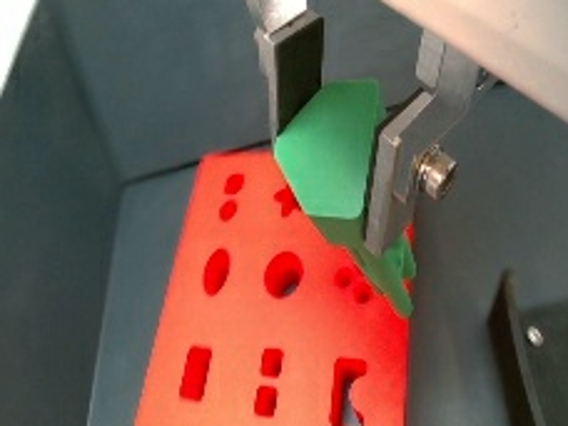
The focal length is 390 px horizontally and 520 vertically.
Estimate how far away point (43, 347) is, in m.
0.385
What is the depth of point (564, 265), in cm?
35.6
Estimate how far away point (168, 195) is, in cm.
49.7
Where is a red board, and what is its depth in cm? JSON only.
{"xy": [267, 330], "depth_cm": 34.5}
